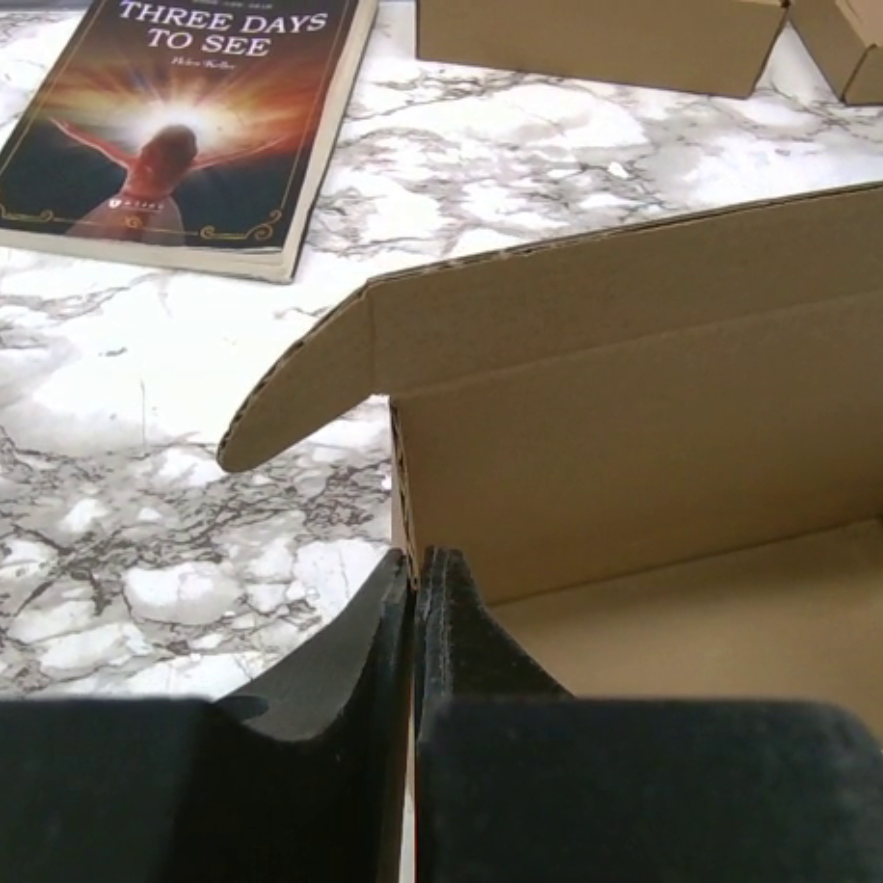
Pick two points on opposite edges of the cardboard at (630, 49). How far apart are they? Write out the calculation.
Physical size ≈ 18.1 cm
Endpoints: (417, 49), (770, 49)
Size in the image = 770 - 417 = 353 px
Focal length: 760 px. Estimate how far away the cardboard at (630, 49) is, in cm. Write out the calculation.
Distance from the camera = focal length * physical size / size in the image = 760 * 18.1 / 353 = 39.0 cm
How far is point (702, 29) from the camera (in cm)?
37.4
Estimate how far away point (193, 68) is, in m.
0.372
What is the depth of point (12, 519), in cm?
27.0
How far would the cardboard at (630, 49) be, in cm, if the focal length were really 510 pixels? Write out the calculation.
Distance from the camera = focal length * physical size / size in the image = 510 * 18.1 / 353 = 26.2 cm
